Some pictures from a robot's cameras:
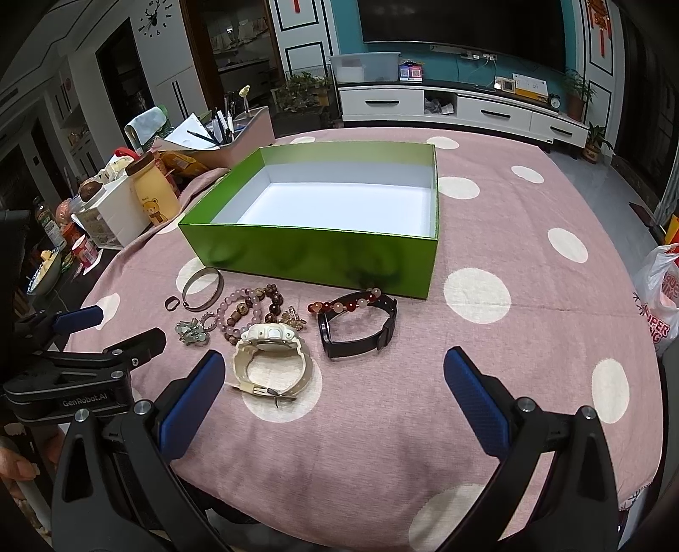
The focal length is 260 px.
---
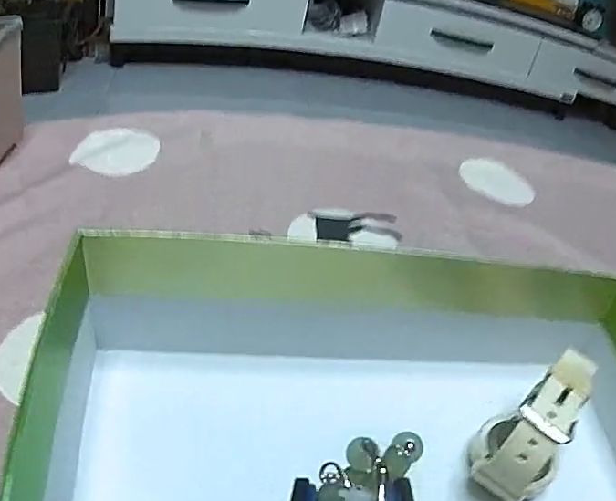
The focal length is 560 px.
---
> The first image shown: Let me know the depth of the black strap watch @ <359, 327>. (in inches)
9.0
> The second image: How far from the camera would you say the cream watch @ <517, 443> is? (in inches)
7.9
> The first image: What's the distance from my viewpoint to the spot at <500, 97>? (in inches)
47.7
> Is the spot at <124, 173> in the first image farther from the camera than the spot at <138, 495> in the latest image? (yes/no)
yes
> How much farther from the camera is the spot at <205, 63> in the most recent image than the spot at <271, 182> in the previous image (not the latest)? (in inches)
52.7
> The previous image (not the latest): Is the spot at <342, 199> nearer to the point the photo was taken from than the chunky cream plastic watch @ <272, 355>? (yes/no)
no
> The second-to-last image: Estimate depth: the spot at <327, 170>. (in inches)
15.0
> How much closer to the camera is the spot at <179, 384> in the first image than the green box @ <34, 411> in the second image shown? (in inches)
3.4
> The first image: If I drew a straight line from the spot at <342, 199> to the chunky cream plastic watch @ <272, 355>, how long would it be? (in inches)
9.3
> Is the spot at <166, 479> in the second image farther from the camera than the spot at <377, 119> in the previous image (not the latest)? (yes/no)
no
